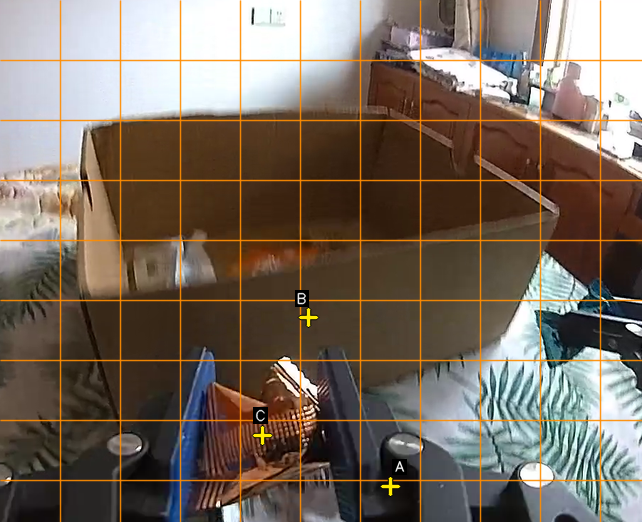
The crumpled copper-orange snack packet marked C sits 0.096 meters from the camera.
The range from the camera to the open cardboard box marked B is 0.209 meters.
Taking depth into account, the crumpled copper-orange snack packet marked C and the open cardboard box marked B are 0.114 meters apart.
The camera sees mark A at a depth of 0.071 meters.
